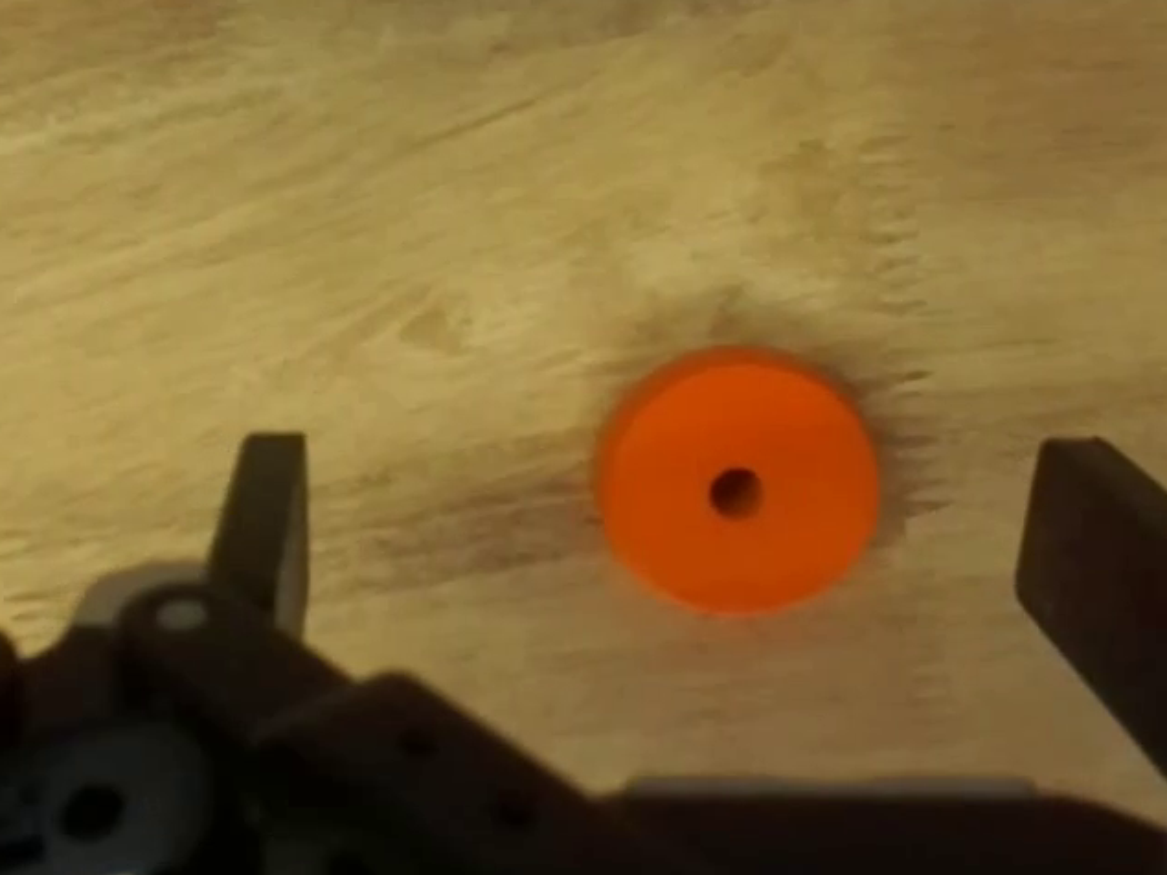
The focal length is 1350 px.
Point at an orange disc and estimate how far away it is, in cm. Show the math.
Location: (737, 469)
Endpoints: (594, 480), (877, 480)
Size in the image = 877 - 594 = 283 px
Actual size ≈ 3.8 cm
Depth = focal length * actual size / size in the image = 1350 * 3.8 / 283 = 18.1 cm
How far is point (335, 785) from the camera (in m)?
0.087
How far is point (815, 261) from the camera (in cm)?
18.4
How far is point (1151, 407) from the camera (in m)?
0.185
